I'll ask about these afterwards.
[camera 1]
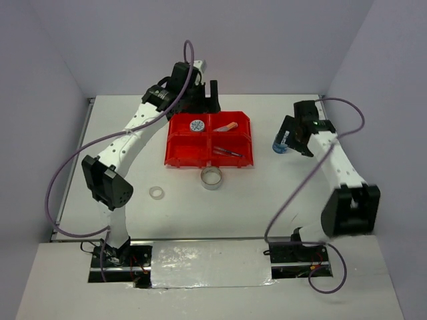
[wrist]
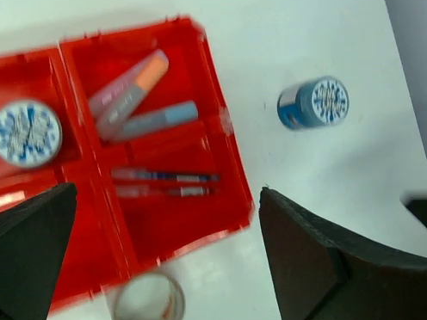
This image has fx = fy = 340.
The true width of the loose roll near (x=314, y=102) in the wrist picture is 6.1 centimeters.
